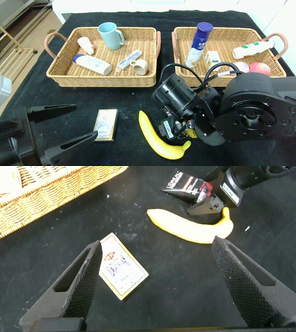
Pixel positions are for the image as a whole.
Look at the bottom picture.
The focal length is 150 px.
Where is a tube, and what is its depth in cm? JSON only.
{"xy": [185, 186], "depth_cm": 30.9}
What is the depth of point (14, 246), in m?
0.234
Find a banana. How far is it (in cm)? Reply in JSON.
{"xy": [189, 226], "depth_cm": 27.8}
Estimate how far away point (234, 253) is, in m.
0.099
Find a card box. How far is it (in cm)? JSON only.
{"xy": [123, 271], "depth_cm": 24.1}
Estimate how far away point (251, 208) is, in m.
0.361
